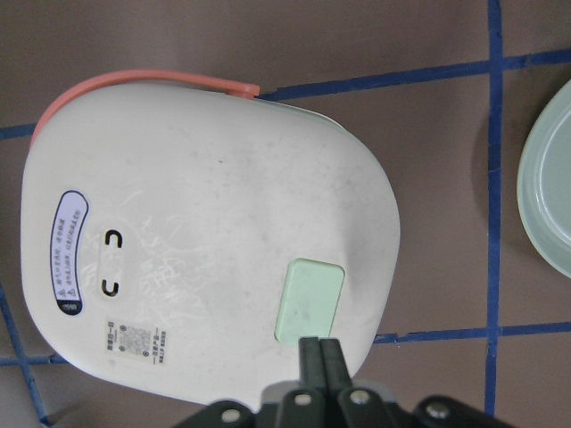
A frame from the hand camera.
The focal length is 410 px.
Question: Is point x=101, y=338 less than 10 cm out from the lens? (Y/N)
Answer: N

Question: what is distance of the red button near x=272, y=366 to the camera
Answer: I don't see any red button in this image.

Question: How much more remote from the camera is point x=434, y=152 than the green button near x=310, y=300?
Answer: 15.5 cm

